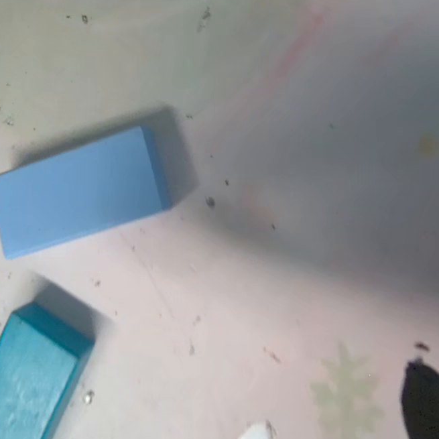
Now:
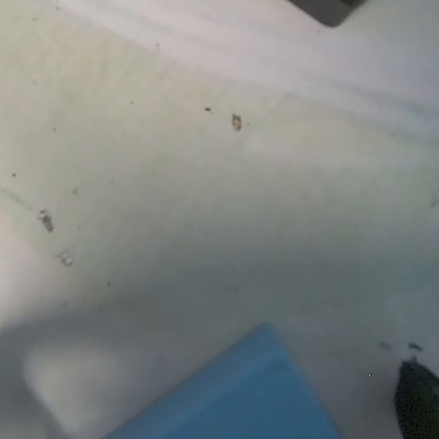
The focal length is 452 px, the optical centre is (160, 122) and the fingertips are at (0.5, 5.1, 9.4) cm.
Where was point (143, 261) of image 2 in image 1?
[50, 110]
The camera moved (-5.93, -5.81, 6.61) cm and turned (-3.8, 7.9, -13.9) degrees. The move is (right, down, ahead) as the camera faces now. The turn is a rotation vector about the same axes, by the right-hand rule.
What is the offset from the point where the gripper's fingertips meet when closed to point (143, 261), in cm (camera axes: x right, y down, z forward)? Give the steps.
Same point in image 1: (50, 110)
Lens distortion: small
Without the rotation = (50, 110) rotated by (3.8, -7.9, 13.9) degrees = (-9, 44)
Disparity in y = 44 - 261 = -217 px
Pixels from centre = 44 - 122 = -78 px
Depth = (focal length * move down - pixels from centre * move ahead) / disparity = (452 * (-5.81) - (-78) * 6.61) / (-217) = (-2626.12 - (-515.58)) / (-217) = -2110.54 / (-217) = 9.7 cm
Right of the camera: about -0.4 cm
Down from the camera: about 2.8 cm
Offset = (right, down, depth) - fingertips = (-0.4, 2.8, 9.7) - (0.5, 5.1, 9.4) = (-0.9, -2.3, 0.3) cm
Between the fingers? no
